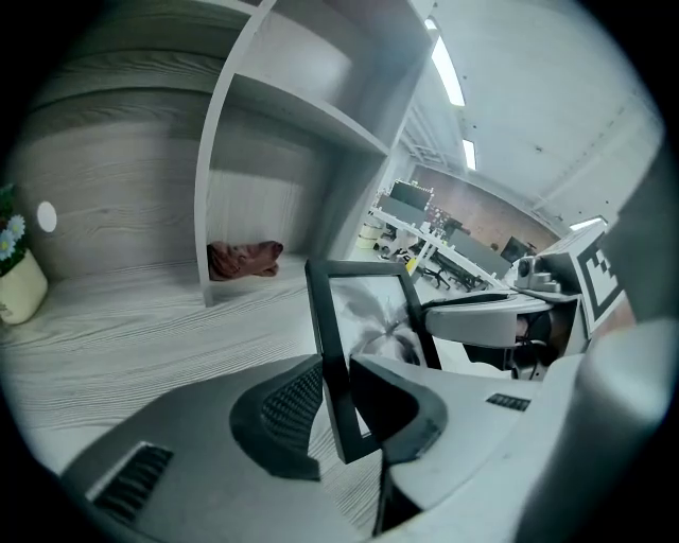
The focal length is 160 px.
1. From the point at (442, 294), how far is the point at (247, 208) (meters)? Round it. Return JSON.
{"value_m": 3.02}
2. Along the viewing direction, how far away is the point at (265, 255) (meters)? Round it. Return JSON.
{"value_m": 0.30}
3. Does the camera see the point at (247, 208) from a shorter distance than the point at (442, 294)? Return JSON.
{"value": true}
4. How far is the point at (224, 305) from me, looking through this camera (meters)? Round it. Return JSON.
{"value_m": 0.20}
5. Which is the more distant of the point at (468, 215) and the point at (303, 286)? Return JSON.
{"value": "point at (468, 215)"}
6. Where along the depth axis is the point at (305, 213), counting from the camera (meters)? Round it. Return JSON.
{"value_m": 0.36}
